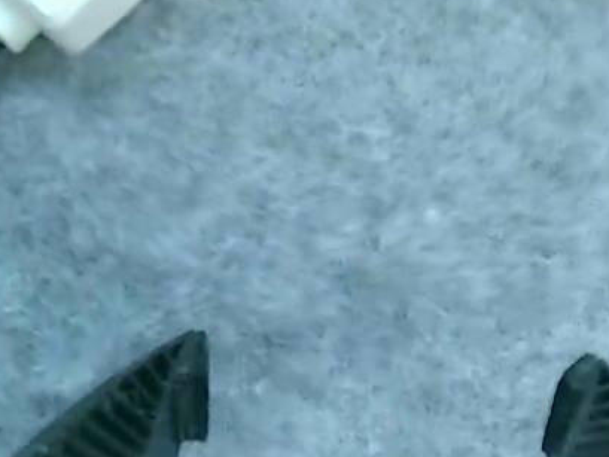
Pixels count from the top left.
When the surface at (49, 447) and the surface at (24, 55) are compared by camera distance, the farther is the surface at (24, 55).
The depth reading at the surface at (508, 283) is 14.3 centimeters.
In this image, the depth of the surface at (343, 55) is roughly 14.4 centimeters.
